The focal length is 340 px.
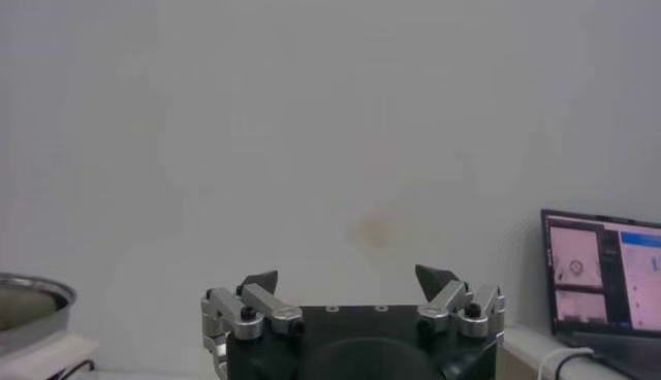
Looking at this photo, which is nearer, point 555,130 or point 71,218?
point 71,218

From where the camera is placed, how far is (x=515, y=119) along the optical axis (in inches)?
29.29

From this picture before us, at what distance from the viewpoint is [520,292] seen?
734mm

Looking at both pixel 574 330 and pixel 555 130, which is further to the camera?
pixel 555 130

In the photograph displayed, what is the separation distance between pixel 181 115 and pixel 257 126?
15.4cm

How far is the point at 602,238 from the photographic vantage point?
709 mm

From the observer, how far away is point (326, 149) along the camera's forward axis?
70.6 cm

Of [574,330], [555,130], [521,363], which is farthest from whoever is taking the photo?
[555,130]

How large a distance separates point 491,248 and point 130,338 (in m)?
0.76

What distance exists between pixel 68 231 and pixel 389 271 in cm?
64.0

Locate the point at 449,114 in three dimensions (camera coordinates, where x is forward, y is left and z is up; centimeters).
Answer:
(73.1, -25.1, 17.7)

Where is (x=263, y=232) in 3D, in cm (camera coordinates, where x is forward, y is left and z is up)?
(68.9, 14.0, -7.4)

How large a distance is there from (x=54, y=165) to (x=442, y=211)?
78.4 centimetres

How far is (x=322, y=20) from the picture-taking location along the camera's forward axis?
707mm

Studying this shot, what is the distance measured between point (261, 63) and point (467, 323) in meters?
0.67

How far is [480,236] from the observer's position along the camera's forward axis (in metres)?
0.73

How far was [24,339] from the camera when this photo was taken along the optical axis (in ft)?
1.00

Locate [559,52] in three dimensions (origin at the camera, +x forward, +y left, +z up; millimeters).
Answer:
(754, -507, 323)

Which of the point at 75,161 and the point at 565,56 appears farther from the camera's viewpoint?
the point at 565,56

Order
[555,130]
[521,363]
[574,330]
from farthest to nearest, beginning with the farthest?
[555,130]
[574,330]
[521,363]

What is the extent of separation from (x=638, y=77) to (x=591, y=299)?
522mm

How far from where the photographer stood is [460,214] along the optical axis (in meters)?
0.73

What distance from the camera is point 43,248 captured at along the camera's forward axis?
64.6 cm
